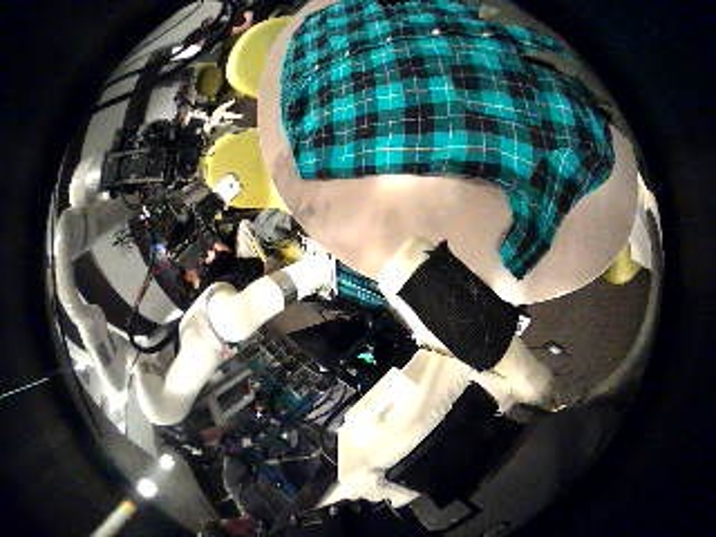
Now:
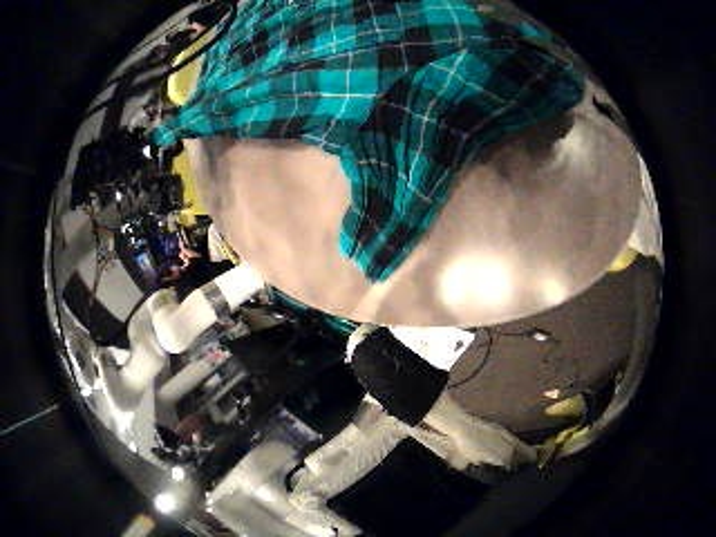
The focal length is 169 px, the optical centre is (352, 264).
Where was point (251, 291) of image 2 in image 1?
[317, 284]
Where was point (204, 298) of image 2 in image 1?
[276, 287]
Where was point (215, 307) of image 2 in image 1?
[285, 296]
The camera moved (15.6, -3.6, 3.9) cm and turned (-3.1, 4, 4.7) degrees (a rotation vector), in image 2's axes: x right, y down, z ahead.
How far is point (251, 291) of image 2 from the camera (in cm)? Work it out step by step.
Match in image 1: (317, 284)
Lens distortion: too large to triangulate
Depth by eye ≈ 42.0 cm
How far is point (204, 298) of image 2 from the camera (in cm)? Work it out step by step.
Match in image 1: (276, 287)
Lens distortion: too large to triangulate
Depth by eye ≈ 31.8 cm
